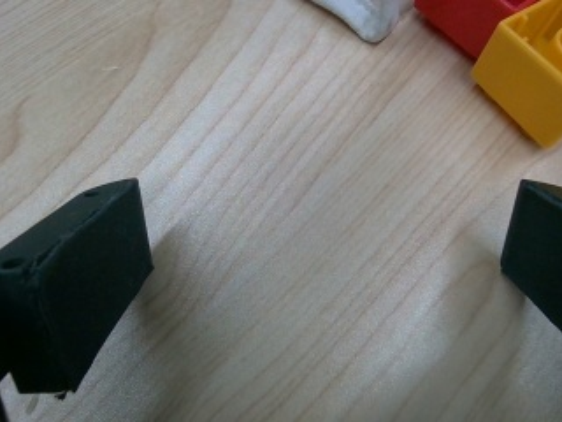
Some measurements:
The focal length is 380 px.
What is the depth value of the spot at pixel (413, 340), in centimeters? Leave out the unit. 8.8
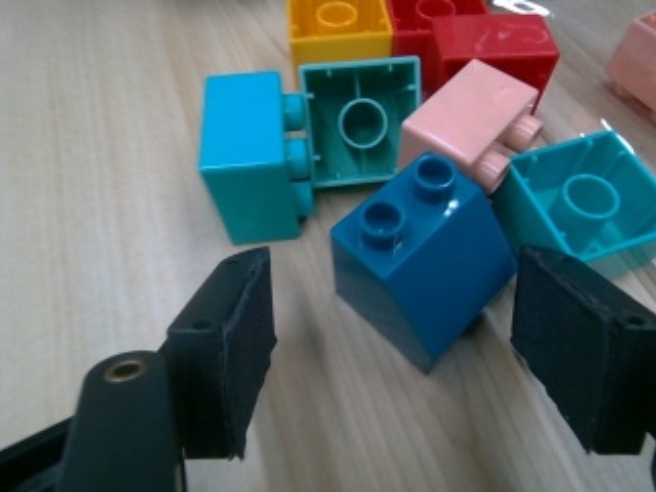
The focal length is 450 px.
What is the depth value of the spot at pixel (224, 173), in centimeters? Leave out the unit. 10.0
